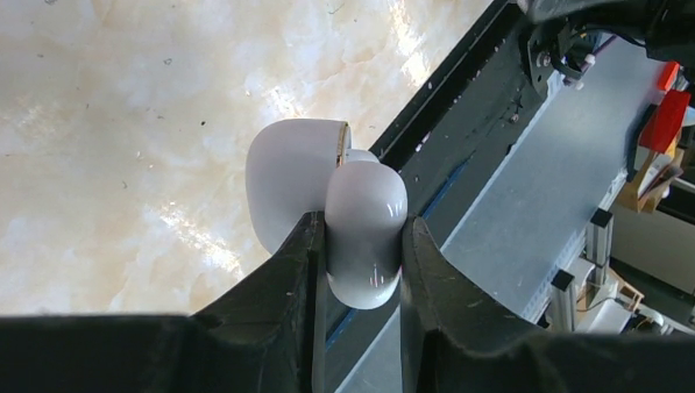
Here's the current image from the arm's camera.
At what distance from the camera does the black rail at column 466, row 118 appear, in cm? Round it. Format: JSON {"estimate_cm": 38}
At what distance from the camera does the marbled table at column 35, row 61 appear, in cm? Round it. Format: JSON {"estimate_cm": 16}
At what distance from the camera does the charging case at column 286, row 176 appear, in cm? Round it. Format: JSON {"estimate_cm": 14}
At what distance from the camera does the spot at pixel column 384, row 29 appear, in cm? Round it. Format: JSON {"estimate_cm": 27}
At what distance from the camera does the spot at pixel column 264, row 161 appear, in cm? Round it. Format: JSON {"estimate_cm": 14}
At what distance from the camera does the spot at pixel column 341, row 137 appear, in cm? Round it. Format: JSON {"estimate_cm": 14}
